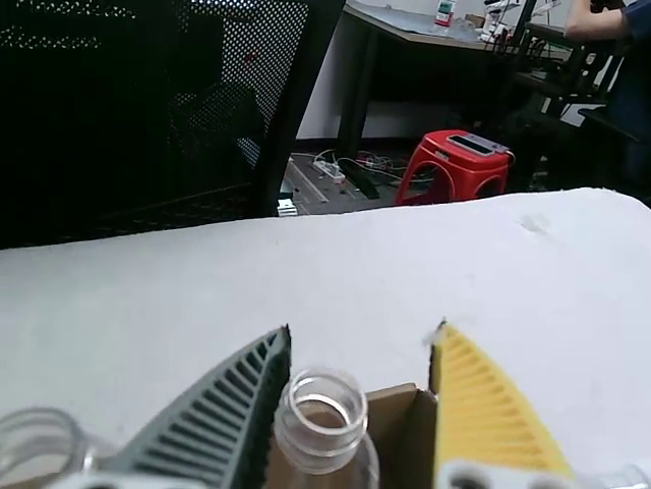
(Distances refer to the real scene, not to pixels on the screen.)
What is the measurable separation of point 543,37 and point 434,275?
1.579 m

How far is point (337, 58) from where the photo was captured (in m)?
2.051

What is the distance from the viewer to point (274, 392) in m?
0.106

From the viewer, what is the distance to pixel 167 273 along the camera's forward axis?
29.4 centimetres

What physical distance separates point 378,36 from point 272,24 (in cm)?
169.4

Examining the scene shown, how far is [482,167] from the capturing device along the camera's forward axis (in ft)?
4.828

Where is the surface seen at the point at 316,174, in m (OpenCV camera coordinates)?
(-0.046, -0.317, 2.062)

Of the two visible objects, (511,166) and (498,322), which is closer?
(498,322)

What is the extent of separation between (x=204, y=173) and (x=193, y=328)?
0.910 feet

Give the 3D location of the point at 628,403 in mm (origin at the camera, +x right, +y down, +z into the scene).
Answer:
(178, 94, 271)

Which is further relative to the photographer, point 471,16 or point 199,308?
point 471,16

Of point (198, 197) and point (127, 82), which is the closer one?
point (127, 82)

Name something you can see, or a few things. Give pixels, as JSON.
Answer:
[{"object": "clear plastic bottle", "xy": [322, 411]}]

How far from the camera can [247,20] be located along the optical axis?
0.366 m

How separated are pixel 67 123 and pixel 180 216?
0.580 ft

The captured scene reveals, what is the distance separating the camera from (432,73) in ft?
7.071

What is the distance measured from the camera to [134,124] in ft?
1.324

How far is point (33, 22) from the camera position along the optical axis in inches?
11.76
